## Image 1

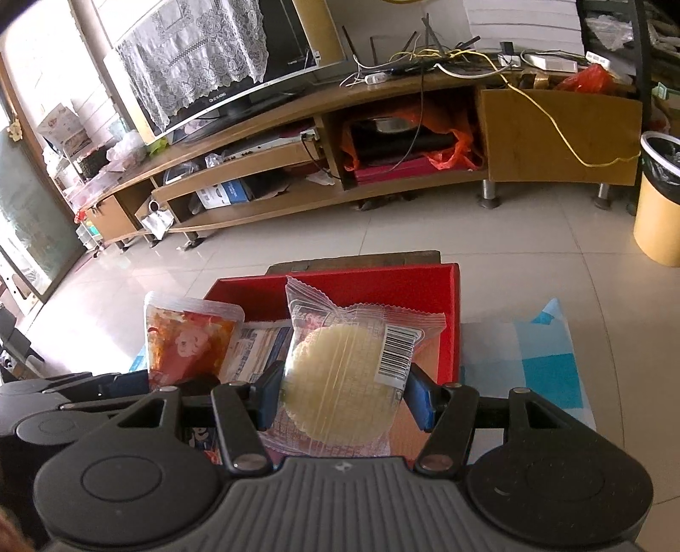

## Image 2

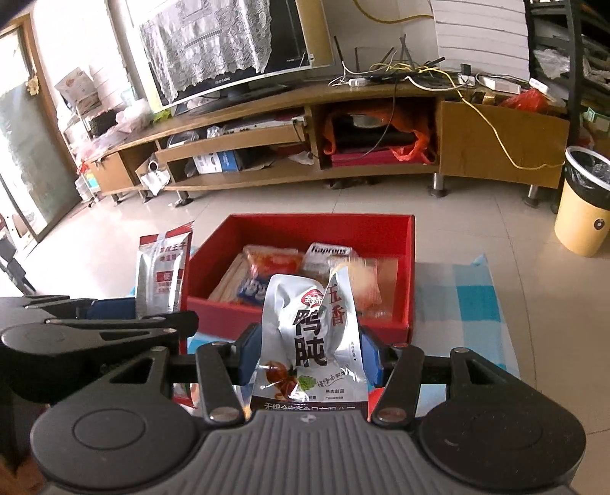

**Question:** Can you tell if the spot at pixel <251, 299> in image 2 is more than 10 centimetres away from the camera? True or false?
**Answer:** True.

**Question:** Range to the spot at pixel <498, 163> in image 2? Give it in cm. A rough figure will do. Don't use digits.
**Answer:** Sixty-six centimetres.

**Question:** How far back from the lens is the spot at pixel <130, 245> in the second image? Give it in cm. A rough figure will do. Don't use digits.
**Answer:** One hundred thirteen centimetres.

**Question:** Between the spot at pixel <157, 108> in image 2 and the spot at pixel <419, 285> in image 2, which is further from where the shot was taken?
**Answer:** The spot at pixel <157, 108> in image 2.

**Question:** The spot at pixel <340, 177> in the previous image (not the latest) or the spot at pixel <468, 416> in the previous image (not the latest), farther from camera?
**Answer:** The spot at pixel <340, 177> in the previous image (not the latest).

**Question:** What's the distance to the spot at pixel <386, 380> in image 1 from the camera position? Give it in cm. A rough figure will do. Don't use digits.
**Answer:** Twelve centimetres.

